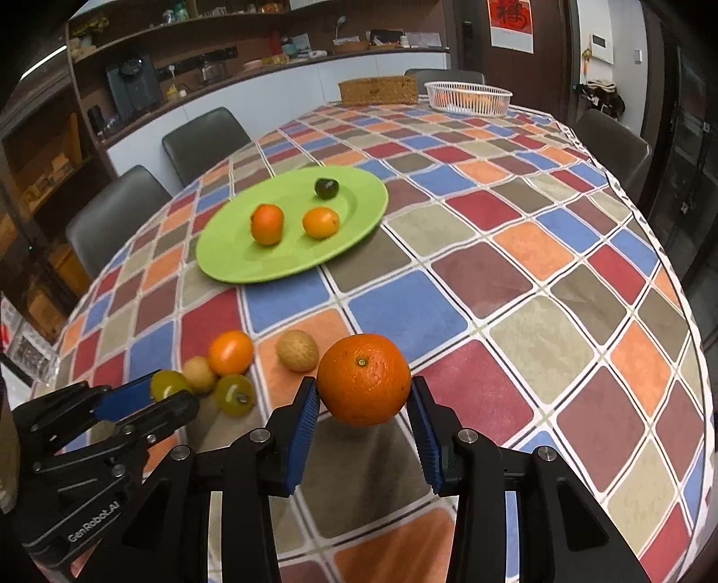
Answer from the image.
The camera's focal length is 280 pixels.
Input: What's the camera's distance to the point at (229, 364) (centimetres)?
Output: 16.7 cm
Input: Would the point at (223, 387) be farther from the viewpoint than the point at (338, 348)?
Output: yes
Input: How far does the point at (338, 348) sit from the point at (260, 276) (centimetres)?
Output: 13.2 cm
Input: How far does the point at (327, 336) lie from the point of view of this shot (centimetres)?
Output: 19.4 cm
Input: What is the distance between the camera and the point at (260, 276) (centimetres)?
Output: 21.4 cm
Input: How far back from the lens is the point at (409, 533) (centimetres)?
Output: 10.8 cm
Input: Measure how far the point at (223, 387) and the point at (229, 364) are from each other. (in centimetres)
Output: 1.9 cm
